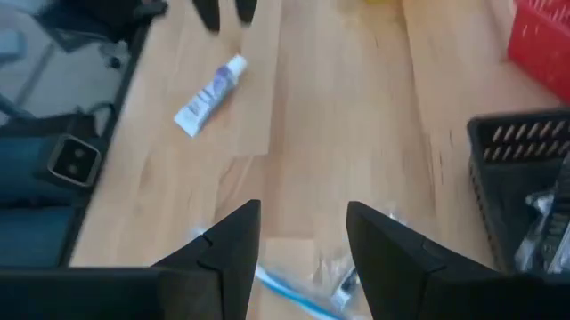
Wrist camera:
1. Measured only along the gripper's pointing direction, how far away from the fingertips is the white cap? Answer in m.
About 0.233 m
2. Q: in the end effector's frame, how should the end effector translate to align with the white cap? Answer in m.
Left 0.061 m, up 0.043 m
